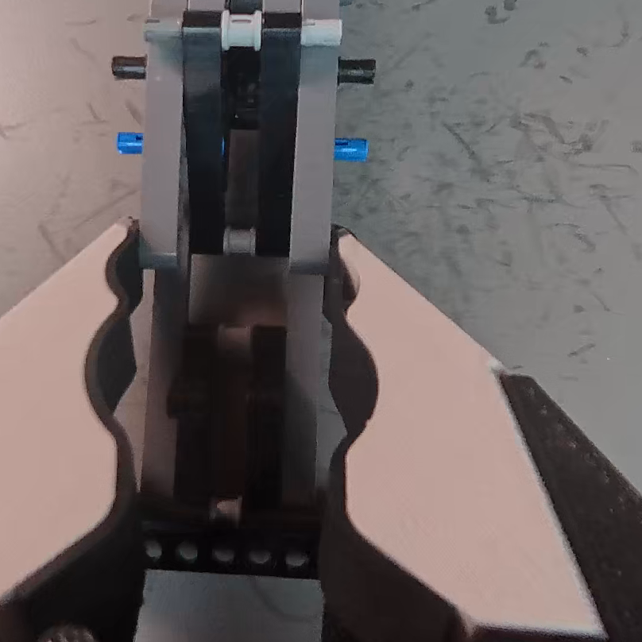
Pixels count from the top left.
Q: How far is pixel (60, 369) from me, looking through this camera (m)?
A: 0.09
Q: What is the distance between the camera and pixel (424, 624) (m)?
A: 0.07
Q: does the camera sit more than 0.1 m from pixel (408, 117)
Write 1 for yes and 0 for no.
A: 1
Q: For this image, determine the depth of pixel (598, 160). (in m)
A: 0.18
Q: I'm trying to tell which is farther from the camera, pixel (314, 438) or pixel (353, 28).
A: pixel (353, 28)
